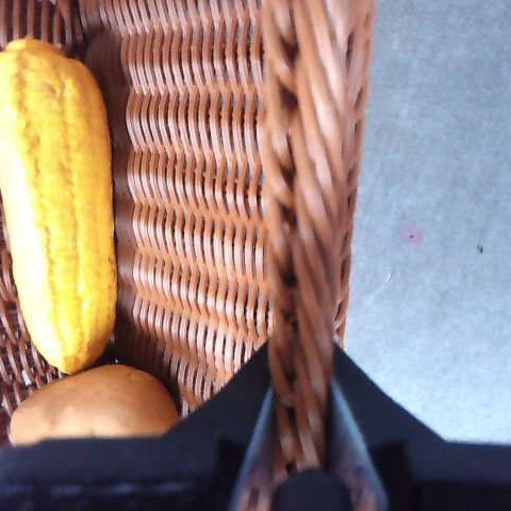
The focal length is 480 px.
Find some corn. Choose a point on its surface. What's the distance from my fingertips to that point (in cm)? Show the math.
Where the fingertips would meet: at (305, 346), depth ~ 13.4 cm
Corn: at (50, 197), depth ~ 18.9 cm
Ahead = object depth - fingertip depth = 18.9 - 13.4 = 5.5 cm
Right of the fingertips ~ -10.0 cm
Down from the fingertips ~ -4.8 cm
Distance = sqrt(ahead**2 + right**2 + down**2) = sqrt(5.5**2 + (-10.0)**2 + (-4.8)**2) = 12.4 cm
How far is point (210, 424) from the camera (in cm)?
8.3
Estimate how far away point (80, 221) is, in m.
0.198
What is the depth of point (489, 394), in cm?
27.1
